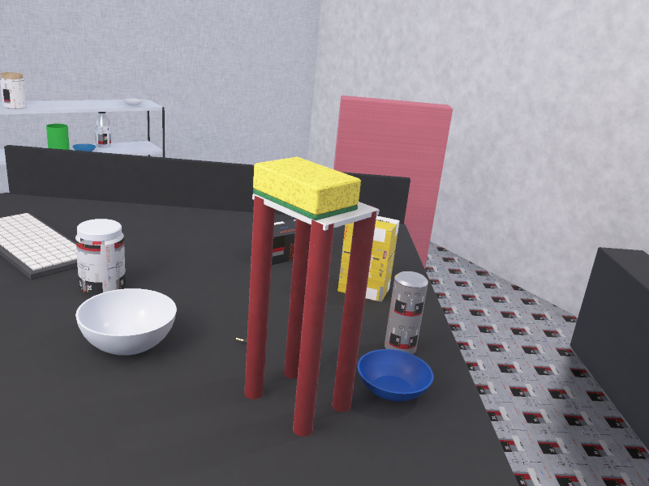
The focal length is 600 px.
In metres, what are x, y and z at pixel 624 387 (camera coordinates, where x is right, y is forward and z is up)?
(1.215, 2.429, -0.587)

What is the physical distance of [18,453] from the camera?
2.325 ft

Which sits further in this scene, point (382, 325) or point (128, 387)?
point (382, 325)

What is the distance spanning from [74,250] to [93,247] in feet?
0.642

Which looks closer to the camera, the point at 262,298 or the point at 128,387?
the point at 262,298

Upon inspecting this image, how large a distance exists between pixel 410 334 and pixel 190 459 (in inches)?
15.65

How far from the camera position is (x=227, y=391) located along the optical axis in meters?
0.852

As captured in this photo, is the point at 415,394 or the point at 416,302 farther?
the point at 416,302

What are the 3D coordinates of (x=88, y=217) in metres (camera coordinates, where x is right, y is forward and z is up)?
(-0.555, 1.405, 0.060)

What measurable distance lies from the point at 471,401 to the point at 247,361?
1.105ft

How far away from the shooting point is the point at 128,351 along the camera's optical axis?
2.887ft

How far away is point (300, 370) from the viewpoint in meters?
0.747

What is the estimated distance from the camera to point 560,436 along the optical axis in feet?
7.464

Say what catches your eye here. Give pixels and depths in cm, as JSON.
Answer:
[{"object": "bowl", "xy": [126, 320], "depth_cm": 97.7}, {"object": "jar", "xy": [101, 256], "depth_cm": 103.6}, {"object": "can", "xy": [406, 312], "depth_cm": 94.1}, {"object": "keyboard", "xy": [36, 246], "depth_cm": 119.6}]

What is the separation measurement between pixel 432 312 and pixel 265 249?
48.3 cm

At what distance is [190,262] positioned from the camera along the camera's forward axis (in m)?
1.230

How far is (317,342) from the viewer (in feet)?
2.390

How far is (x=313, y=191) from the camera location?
664 mm
